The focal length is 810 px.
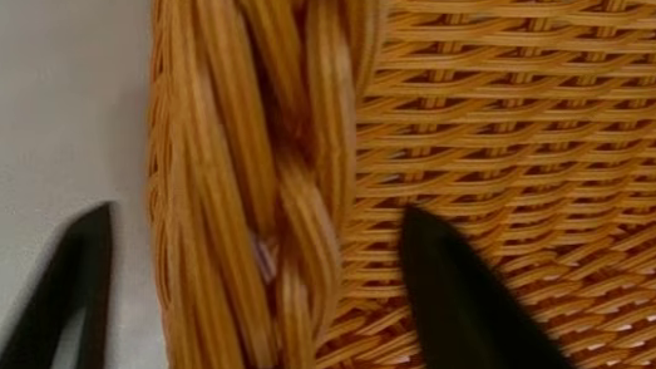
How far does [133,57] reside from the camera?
15.4 cm

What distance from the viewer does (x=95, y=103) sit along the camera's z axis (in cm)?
15.4

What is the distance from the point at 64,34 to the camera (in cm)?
14.4

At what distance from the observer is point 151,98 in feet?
0.52

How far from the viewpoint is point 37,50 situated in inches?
5.61

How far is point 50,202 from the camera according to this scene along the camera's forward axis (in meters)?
0.16

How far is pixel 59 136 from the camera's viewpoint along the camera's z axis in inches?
6.01

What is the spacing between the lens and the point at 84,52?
148 mm

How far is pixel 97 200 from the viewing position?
16.4 centimetres
